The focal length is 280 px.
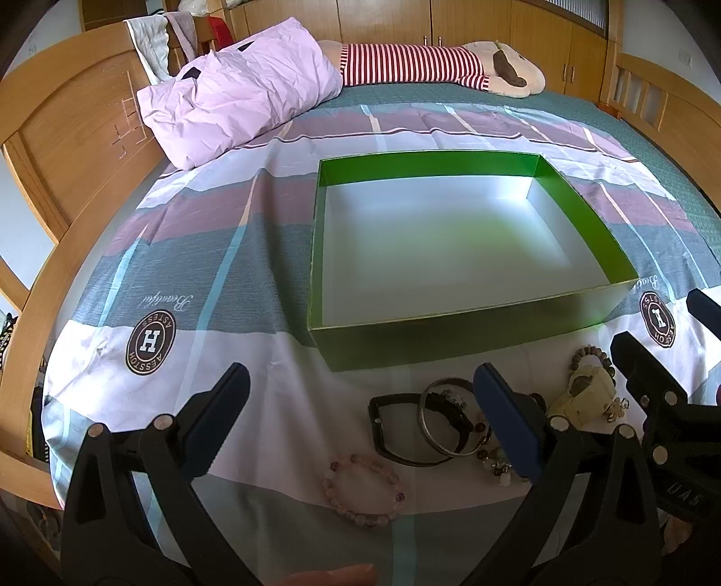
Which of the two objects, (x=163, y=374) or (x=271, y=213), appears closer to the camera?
(x=163, y=374)

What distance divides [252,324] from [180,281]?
0.430 ft

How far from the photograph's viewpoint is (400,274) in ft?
0.856

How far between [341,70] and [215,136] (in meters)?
0.532

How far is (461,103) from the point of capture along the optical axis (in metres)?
0.572

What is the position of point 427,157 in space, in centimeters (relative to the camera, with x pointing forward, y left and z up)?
(27.5, -7.3, 14.3)

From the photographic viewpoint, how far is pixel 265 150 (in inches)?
17.98

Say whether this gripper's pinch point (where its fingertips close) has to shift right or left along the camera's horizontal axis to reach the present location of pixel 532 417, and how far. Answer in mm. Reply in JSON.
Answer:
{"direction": "right", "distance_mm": 52}

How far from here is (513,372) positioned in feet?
0.625

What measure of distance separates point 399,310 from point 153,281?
12.21 inches

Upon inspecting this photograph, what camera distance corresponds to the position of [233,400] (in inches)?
3.49

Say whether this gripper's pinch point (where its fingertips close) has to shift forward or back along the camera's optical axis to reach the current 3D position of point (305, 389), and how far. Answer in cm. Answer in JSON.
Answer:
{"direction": "forward", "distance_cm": 6.8}

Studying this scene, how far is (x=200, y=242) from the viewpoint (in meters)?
0.323

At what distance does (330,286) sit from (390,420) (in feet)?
0.436

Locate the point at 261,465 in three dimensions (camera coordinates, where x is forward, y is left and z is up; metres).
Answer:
(0.164, 0.073, -0.131)

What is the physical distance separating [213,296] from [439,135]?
46.4 centimetres

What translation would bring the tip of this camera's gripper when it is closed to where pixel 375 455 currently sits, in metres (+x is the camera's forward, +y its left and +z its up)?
(0.036, -0.011, -0.082)

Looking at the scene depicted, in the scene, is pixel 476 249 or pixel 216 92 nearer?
pixel 476 249

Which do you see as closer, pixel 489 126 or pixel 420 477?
pixel 420 477

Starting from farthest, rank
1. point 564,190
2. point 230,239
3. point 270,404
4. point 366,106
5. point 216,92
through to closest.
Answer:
point 366,106
point 216,92
point 230,239
point 564,190
point 270,404

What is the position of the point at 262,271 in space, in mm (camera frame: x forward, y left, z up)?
(269, 100, 16)

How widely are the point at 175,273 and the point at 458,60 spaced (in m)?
1.052

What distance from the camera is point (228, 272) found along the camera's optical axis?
0.284 metres

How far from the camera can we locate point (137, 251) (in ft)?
1.074

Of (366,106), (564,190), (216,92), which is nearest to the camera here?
(564,190)

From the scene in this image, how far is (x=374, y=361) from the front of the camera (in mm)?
196

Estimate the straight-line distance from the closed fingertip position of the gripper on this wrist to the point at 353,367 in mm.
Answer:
76
